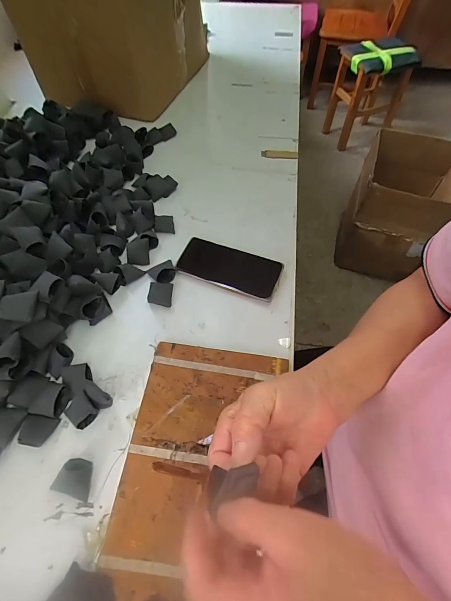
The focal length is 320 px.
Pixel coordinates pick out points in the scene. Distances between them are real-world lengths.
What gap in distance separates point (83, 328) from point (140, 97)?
25.92 inches

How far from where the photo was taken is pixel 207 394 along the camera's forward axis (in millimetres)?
399

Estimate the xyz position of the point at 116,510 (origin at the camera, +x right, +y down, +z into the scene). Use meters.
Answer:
(-0.114, 0.221, 0.336)

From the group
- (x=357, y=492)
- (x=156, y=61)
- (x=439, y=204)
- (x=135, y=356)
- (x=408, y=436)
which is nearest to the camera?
(x=408, y=436)

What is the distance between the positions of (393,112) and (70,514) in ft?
7.641

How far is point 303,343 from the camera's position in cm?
128.0

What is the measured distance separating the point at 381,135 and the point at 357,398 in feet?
4.013

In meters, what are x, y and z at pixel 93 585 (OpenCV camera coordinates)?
(-0.124, 0.269, 0.300)

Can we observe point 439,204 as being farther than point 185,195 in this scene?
Yes

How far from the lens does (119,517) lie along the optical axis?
33.3 cm

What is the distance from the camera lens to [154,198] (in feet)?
1.957

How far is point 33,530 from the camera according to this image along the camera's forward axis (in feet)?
1.104

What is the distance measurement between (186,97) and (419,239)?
37.73 inches

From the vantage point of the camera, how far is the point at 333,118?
1.894 m

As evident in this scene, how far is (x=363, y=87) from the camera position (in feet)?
5.458

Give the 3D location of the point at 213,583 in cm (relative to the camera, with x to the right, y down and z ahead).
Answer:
(-0.6, 14.4, 16.2)

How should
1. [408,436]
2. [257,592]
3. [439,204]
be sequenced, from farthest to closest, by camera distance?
1. [439,204]
2. [408,436]
3. [257,592]

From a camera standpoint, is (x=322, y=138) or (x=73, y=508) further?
(x=322, y=138)

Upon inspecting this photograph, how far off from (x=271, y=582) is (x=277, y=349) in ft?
0.961

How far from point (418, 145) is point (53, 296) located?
1403mm

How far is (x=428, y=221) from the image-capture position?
1138mm

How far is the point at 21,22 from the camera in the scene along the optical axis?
648 millimetres

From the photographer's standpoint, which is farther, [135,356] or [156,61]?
[156,61]
